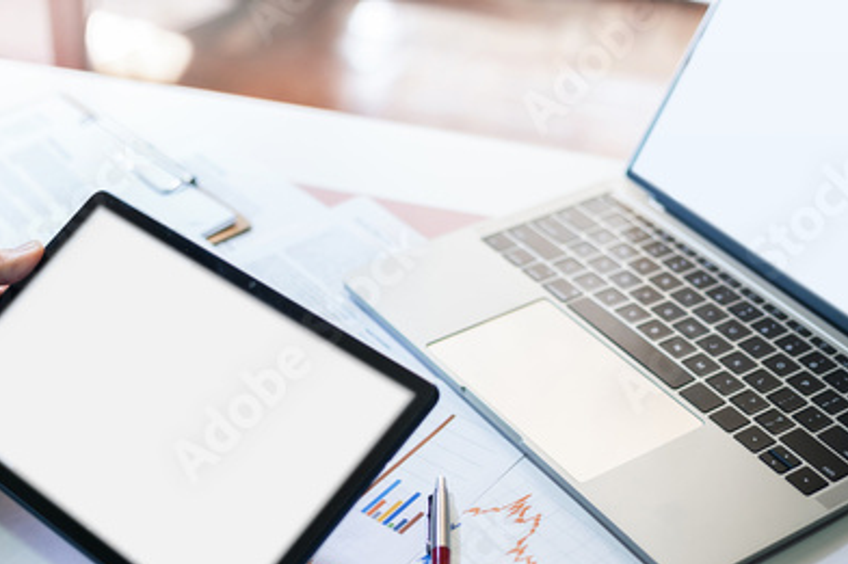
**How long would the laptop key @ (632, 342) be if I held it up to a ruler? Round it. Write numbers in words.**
Four inches

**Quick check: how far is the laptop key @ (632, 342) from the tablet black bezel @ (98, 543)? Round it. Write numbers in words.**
Fifteen inches

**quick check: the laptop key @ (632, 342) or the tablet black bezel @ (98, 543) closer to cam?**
The tablet black bezel

